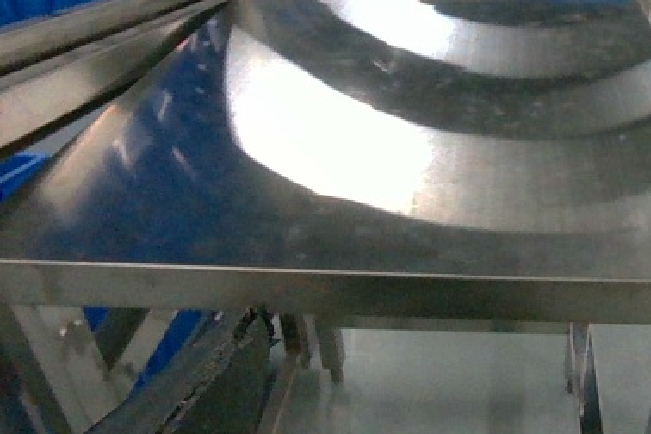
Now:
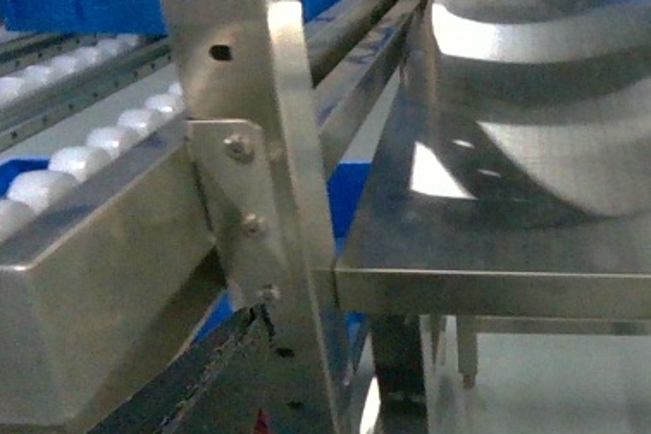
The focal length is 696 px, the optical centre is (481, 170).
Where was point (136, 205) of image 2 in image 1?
out of view
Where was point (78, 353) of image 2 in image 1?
out of view
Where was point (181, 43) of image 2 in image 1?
out of view
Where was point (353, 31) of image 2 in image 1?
[111, 28]
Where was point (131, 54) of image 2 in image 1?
out of view
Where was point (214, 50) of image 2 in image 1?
out of view
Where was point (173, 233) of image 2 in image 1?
out of view
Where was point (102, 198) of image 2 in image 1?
out of view
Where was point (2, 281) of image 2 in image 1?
out of view
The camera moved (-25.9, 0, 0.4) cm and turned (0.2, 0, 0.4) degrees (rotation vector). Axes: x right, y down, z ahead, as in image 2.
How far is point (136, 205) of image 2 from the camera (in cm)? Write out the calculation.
Same point in image 1: out of view, so can't triangulate
Depth ≈ 29.6 cm
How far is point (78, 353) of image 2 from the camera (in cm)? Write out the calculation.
Same point in image 1: out of view, so can't triangulate
Depth ≈ 25.3 cm
